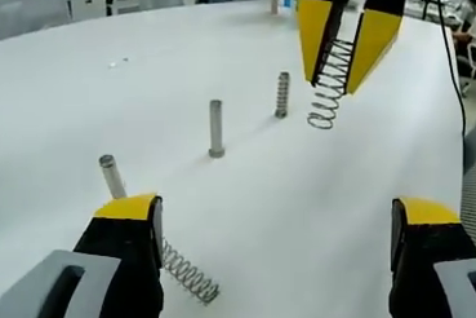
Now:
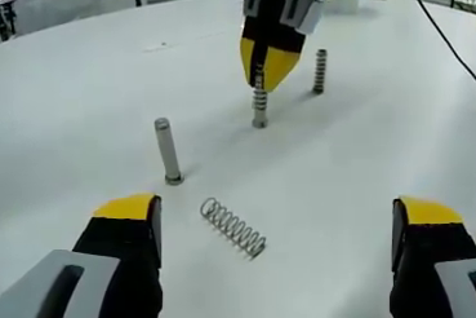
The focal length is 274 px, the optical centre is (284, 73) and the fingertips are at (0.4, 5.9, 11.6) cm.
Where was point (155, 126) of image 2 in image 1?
[100, 163]
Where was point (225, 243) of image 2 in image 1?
[177, 288]
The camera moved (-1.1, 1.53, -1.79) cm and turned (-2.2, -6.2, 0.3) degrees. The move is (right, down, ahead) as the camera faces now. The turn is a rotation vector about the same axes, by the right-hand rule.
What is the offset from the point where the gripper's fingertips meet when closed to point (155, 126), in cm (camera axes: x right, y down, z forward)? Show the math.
In image 1: (100, 163)
Lens distortion: too large to triangulate
Depth by eye ~ 18.0 cm
Right of the camera ~ -9.3 cm
Down from the camera ~ 3.8 cm
From the fingertips = (right, down, depth) - fingertips = (-9.3, 3.8, 18.0) - (0.4, 5.9, 11.6) = (-9.7, -2.1, 6.4) cm
Between the fingers? no
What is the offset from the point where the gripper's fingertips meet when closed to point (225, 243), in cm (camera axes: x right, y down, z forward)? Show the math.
In image 1: (177, 288)
Lens distortion: too large to triangulate
Depth by eye ~ 15.5 cm
Right of the camera ~ -3.9 cm
Down from the camera ~ 11.3 cm
From the fingertips = (right, down, depth) - fingertips = (-3.9, 11.3, 15.5) - (0.4, 5.9, 11.6) = (-4.3, 5.4, 3.9) cm
Between the fingers? no
